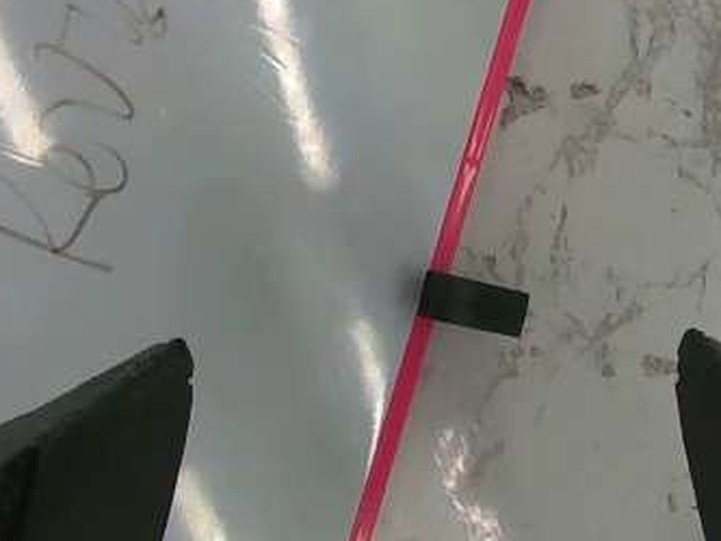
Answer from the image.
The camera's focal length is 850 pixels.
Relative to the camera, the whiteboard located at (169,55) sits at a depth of 21.5 cm.
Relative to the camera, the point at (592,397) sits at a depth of 25.8 cm.
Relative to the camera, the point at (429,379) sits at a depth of 27.0 cm.
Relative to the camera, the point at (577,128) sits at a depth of 26.6 cm.
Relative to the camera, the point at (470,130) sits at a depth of 24.0 cm.
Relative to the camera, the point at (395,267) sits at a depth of 23.7 cm.
